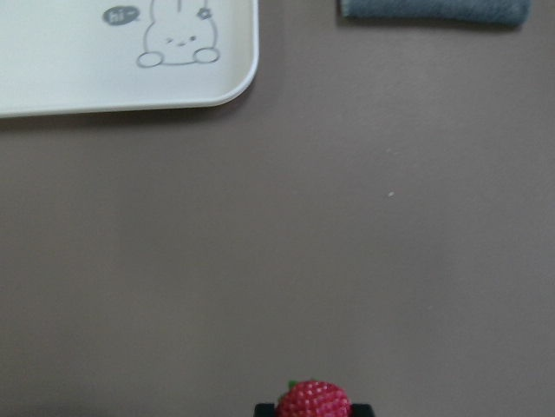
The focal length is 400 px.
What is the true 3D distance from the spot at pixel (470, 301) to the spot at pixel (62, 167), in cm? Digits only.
28.3
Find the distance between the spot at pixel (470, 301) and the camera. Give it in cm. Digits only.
23.8
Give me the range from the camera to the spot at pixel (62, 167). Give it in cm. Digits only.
28.3
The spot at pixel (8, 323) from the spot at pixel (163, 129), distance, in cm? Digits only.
16.7
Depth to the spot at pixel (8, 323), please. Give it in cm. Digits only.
26.7
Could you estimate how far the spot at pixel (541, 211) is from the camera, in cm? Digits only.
24.3
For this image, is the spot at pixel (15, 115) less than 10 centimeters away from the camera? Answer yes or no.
no
